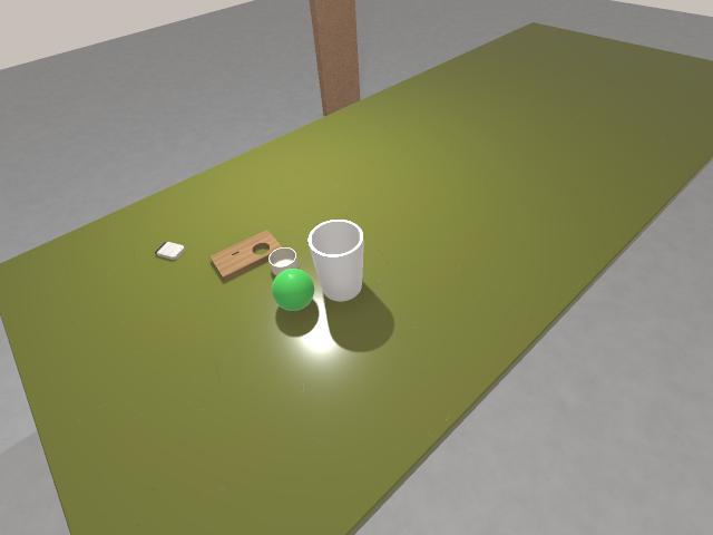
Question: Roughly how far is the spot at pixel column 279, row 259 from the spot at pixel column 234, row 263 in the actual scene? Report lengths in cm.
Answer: 7.8 cm.

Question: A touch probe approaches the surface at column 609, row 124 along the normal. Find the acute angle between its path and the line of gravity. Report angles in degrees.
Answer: 0 degrees.

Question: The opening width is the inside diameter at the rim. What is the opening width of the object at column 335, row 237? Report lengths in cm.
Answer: 7.4 cm.

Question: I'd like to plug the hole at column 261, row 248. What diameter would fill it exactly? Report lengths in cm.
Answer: 3.2 cm.

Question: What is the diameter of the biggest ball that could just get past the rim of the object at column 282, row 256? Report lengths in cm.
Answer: 4.5 cm.

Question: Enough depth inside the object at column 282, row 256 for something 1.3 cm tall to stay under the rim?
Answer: Yes.

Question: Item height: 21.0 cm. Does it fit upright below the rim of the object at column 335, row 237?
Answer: No.

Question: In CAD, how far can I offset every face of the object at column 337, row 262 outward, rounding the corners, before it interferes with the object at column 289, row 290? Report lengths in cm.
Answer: 1.1 cm.

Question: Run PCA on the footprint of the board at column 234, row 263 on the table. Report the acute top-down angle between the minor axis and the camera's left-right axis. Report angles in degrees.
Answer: 59 degrees.

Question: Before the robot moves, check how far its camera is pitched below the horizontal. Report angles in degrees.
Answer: 46 degrees.

